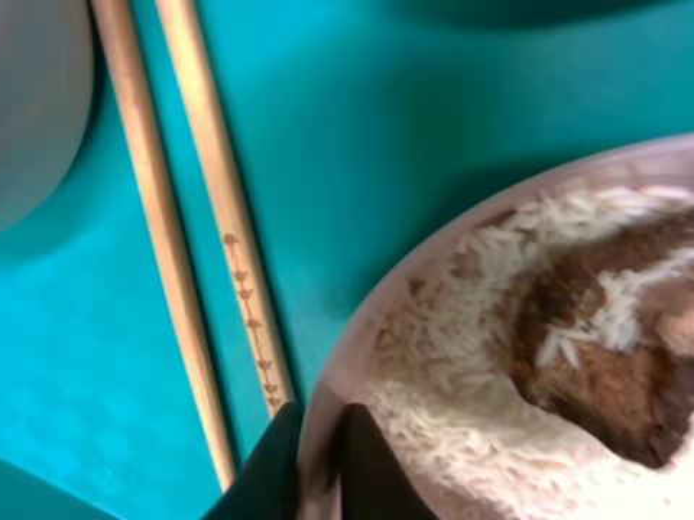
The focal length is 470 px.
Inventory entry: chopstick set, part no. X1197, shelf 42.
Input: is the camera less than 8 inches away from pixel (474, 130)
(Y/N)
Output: Y.
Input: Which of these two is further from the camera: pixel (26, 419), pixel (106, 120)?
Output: pixel (26, 419)
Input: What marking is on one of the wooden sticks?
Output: A row of small dark marks
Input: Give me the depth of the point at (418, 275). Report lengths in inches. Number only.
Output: 3.8
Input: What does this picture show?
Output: A pale round dish of what looks like white rice with a brown piece on top sits on a teal surface beside two thin wooden sticks, with dark gripper tips at the bottom edge.
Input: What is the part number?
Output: X1197
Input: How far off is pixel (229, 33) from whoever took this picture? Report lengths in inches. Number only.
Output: 4.0
